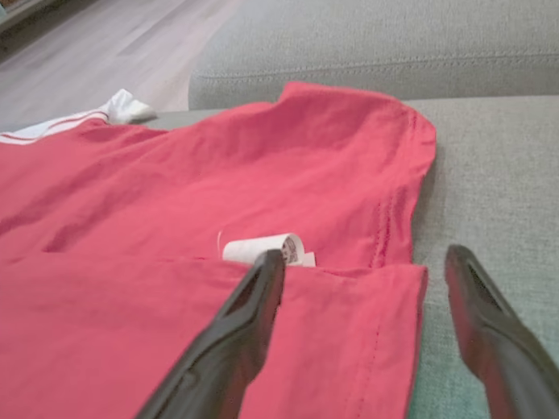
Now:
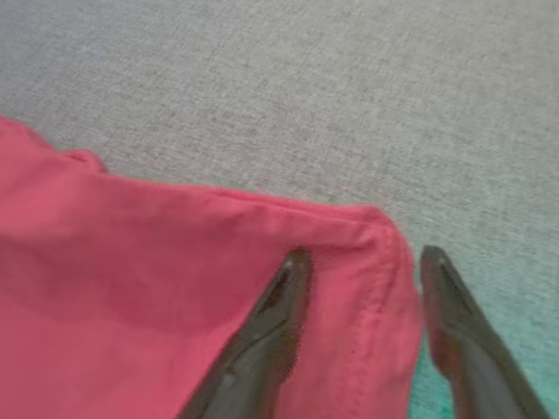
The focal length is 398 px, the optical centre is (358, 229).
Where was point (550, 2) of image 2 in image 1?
[497, 116]
